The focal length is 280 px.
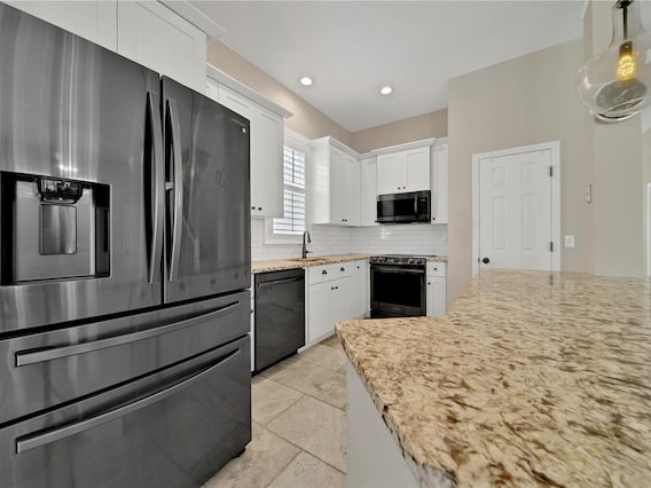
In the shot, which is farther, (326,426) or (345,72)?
(345,72)

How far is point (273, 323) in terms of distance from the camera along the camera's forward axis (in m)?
2.40

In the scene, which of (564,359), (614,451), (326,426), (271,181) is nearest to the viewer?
(614,451)

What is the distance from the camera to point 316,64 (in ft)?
9.85

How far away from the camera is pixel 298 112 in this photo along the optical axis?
364 cm

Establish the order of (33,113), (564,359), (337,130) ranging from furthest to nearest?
1. (337,130)
2. (33,113)
3. (564,359)

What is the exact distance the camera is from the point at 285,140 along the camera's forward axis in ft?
10.9

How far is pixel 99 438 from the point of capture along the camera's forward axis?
0.93 metres

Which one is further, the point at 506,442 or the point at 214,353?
the point at 214,353

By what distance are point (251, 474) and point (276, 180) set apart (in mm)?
2304

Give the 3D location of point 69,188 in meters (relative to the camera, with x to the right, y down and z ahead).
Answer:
(-0.82, -0.18, 0.90)

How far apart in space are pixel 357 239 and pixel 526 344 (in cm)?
421

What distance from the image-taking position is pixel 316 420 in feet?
5.79

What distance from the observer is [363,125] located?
4.51 m

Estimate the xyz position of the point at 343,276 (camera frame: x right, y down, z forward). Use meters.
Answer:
(0.22, 0.40, 3.38)

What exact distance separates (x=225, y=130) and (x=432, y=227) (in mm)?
3436

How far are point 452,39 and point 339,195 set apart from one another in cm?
208

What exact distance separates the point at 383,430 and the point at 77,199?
1.13 m

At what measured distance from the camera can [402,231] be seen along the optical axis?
4.31 metres

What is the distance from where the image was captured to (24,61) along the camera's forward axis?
2.66 ft

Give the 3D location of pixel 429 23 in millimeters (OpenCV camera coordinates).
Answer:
(923, -1955, 2427)

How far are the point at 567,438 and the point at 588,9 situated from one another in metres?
3.32

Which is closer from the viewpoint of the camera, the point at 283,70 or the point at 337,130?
the point at 283,70
